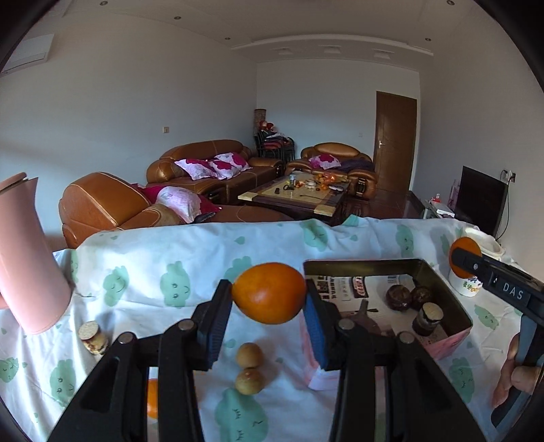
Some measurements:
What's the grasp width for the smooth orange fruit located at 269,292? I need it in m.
around 0.039 metres
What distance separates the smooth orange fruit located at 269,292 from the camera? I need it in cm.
around 10.0 centimetres
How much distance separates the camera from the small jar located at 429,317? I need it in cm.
around 17.0 centimetres
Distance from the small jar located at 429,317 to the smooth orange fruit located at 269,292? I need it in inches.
around 8.3 inches
